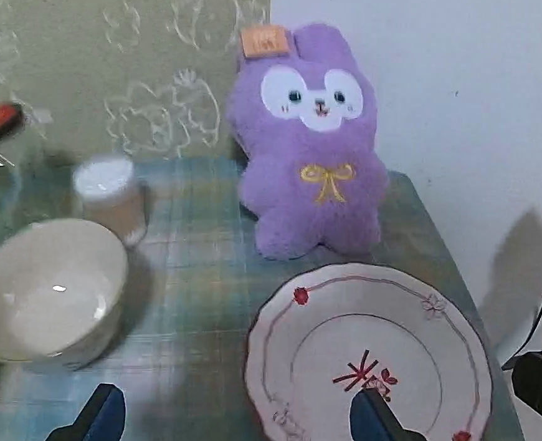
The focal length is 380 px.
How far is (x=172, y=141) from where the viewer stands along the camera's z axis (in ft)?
1.384

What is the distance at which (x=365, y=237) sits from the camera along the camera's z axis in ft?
1.095

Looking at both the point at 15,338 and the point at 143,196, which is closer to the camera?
the point at 15,338

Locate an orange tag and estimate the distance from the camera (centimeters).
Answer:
[265,41], 32.5 centimeters

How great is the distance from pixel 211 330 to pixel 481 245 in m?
0.521

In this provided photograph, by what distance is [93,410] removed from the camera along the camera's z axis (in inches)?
3.26

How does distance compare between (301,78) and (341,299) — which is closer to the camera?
(341,299)

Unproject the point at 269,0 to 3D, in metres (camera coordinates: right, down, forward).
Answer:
(0.003, -0.218, 0.334)

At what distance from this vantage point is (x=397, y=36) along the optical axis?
36.5 cm

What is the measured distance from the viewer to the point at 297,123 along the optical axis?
0.306 metres

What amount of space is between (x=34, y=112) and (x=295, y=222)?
31.7 centimetres

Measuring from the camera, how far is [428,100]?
41.7 cm

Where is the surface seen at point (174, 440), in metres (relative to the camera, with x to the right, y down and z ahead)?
(-0.061, 0.139, 0.209)

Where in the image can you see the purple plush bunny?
(310, 153)

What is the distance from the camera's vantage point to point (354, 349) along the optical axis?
0.268 m

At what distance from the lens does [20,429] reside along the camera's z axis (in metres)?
0.197

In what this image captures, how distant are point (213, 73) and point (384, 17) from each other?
0.618 ft

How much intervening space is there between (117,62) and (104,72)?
18 millimetres
